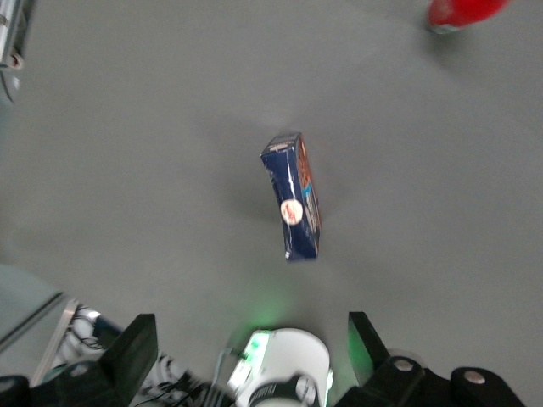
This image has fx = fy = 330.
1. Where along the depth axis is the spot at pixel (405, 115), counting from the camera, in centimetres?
I'd say 45.6 centimetres.
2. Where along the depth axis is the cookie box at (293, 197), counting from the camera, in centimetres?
I'd say 36.3 centimetres.
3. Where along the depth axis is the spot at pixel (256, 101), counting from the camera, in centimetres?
I'd say 47.6 centimetres.
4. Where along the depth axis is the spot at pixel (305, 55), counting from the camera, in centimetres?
I'd say 44.3 centimetres.
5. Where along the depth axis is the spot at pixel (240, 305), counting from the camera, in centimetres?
I'd say 62.0 centimetres.
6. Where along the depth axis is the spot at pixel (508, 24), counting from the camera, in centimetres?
I'd say 40.0 centimetres.
